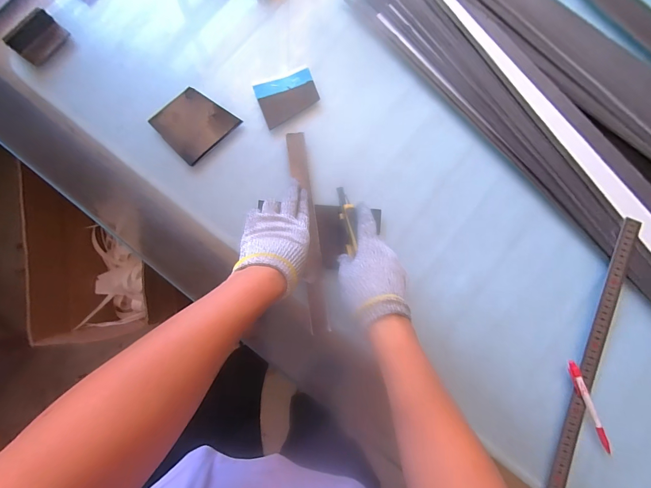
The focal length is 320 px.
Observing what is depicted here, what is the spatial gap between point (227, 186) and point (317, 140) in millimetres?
154

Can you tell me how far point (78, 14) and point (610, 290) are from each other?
920mm

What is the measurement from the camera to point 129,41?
0.496 meters

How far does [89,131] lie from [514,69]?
2.159 ft

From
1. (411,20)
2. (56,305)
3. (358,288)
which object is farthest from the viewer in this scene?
(56,305)

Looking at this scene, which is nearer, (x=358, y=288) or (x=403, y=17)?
(x=358, y=288)

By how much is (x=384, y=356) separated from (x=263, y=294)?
129mm

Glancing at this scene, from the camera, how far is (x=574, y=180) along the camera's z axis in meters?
0.488

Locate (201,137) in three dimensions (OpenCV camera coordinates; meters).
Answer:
(-0.186, -0.160, 0.473)

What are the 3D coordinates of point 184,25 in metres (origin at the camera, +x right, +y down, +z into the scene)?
(-0.225, -0.349, 0.506)

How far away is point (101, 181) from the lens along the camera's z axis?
17.97 inches

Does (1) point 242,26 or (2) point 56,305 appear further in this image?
(2) point 56,305

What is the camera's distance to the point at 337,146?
490mm

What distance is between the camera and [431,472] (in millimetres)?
275

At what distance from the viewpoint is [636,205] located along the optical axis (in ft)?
1.589

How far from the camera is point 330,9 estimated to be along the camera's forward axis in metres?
0.515

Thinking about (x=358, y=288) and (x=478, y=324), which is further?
(x=478, y=324)

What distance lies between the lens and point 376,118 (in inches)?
19.57

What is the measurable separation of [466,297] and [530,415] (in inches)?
7.51

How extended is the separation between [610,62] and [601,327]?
1.387 feet

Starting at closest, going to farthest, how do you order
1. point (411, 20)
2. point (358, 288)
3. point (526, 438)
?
point (358, 288) → point (526, 438) → point (411, 20)

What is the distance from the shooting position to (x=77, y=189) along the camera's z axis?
1.482 ft

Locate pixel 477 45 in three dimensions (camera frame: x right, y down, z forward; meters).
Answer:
(0.240, -0.314, 0.499)
